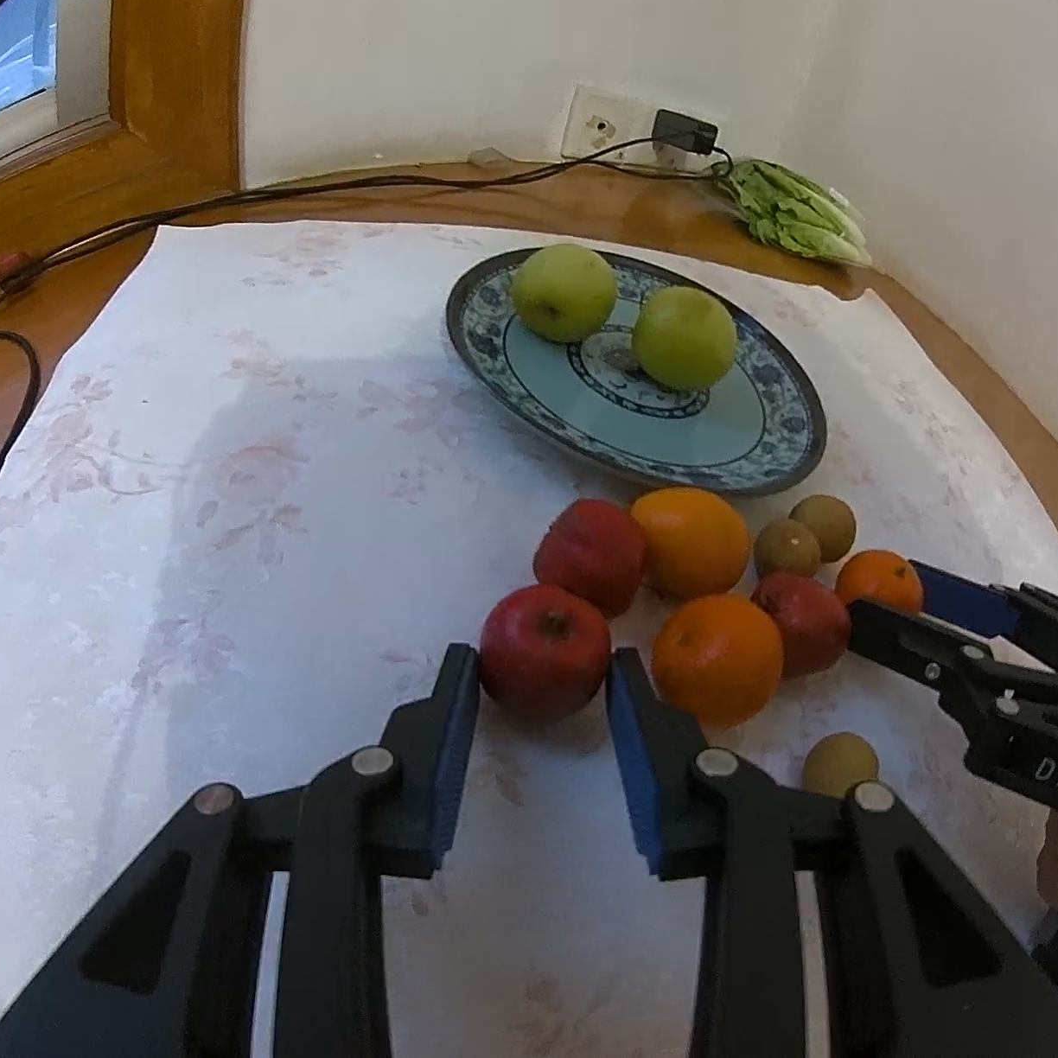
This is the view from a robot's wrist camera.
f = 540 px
Prompt: State whether the red apple lies to the right or left of the small brown fruit at (841, 765) as seen in the image.
Response: left

Prompt: Is the red apple narrow enough to fit between the fingers when they open to 5.3 centimetres? True or false?
Response: true

Prompt: Is the small brown fruit at (841, 765) at a smaller or larger distance from the camera than the blue patterned plate at (776, 445)? Say closer or farther.
Response: closer

Prompt: Which direction, right or left, would a robot push the blue patterned plate at (776, 445) to get it to the red apple?
Response: left

Prompt: To put the small brown fruit at (841, 765) at the blue patterned plate at (776, 445), which way in the frame must it move? Answer with up or down.
Response: up

